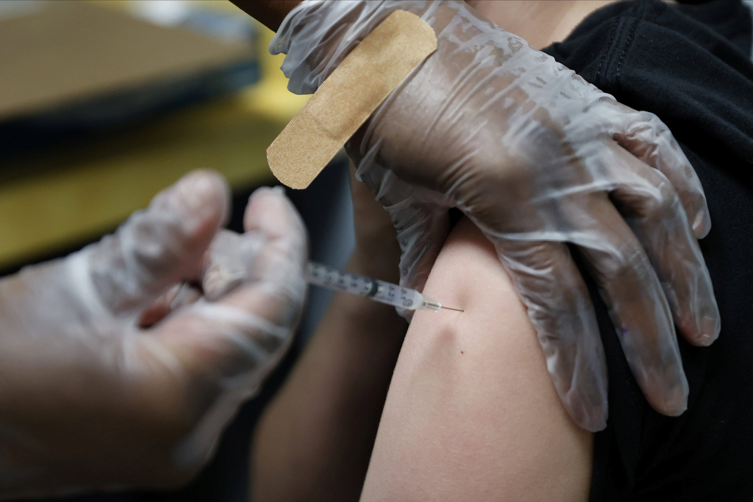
Prompt: For the beige fabric bandage, is its width over 3 centimeters? (Y/N)
Response: N

Prompt: For the syringe at x=370, y=288, is its width over 2 centimeters? (Y/N)
Response: N

Prompt: length the beige fabric bandage please
Response: 7.5 centimeters

Prompt: What's the depth of the syringe at x=370, y=288 in this frame?
Response: 25.5 centimeters

